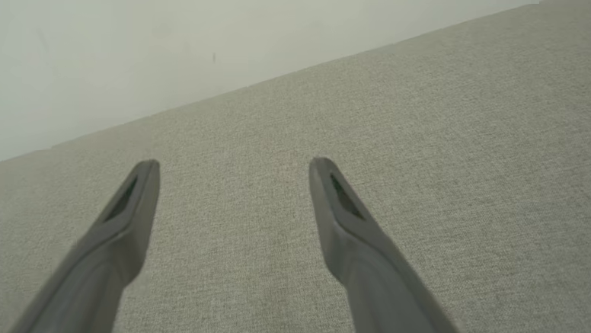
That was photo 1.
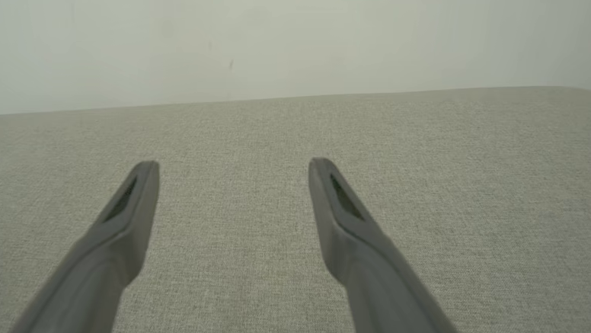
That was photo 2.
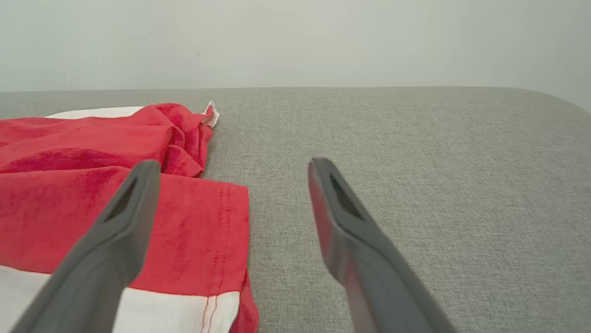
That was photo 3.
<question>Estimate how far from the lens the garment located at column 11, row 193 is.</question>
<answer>19.4 cm</answer>
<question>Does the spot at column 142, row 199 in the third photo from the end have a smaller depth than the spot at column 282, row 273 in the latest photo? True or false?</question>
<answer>true</answer>
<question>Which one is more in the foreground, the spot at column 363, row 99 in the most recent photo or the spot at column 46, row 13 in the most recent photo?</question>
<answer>the spot at column 363, row 99 in the most recent photo</answer>
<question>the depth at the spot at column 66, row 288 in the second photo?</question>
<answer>6.5 cm</answer>
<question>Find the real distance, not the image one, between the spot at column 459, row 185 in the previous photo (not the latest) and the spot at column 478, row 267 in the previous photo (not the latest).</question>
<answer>8.0 cm</answer>
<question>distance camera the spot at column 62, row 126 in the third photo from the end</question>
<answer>69.1 cm</answer>
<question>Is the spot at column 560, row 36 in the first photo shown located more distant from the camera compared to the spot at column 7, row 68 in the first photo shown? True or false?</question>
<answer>false</answer>
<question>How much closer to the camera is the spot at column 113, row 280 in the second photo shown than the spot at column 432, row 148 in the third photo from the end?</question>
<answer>20.0 cm</answer>
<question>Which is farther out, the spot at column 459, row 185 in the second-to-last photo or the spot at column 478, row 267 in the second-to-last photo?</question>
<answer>the spot at column 459, row 185 in the second-to-last photo</answer>
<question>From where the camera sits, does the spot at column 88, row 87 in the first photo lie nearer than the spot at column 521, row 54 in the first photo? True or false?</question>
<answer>false</answer>
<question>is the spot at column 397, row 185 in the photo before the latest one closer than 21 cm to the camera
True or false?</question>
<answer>false</answer>
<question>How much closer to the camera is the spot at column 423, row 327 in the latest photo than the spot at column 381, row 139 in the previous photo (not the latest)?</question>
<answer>30.2 cm</answer>
